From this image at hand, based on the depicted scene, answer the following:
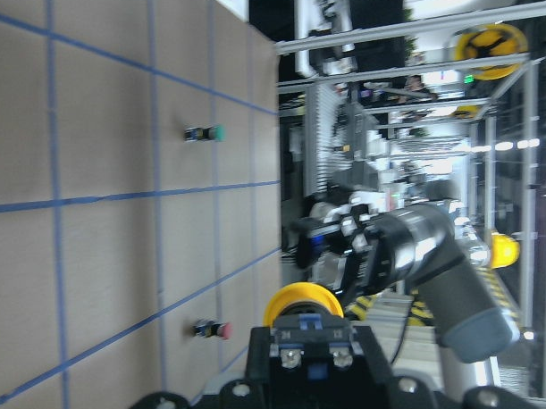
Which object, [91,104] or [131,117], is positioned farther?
[131,117]

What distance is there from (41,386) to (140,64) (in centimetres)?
56.8

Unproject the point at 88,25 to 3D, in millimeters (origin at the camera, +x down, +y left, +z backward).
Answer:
(-290, 299, -671)

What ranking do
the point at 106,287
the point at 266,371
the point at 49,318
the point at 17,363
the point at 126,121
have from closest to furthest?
the point at 266,371 < the point at 17,363 < the point at 49,318 < the point at 106,287 < the point at 126,121

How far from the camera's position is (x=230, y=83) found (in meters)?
1.16

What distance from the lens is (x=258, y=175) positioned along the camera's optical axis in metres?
1.34

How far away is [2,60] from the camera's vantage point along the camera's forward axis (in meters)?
0.53

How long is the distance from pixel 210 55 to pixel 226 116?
163 millimetres

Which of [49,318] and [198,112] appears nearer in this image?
[49,318]

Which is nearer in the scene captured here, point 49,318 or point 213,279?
point 49,318

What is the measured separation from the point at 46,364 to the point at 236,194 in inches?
27.13

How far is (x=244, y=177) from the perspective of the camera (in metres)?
1.24

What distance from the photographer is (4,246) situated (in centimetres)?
53.4

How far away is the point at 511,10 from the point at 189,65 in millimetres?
965

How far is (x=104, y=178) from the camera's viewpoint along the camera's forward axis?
70.0cm

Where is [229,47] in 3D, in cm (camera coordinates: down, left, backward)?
(-43.8, 12.2, -115.6)

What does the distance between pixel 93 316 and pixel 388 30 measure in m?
1.19

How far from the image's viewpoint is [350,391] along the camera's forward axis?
0.11 meters

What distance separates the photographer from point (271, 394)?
111mm

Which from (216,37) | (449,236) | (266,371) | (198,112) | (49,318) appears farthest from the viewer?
(216,37)

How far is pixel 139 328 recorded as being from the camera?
783 millimetres

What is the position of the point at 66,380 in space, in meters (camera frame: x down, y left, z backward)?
(0.263, 0.307, -0.621)

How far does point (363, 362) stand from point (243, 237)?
111.6 cm
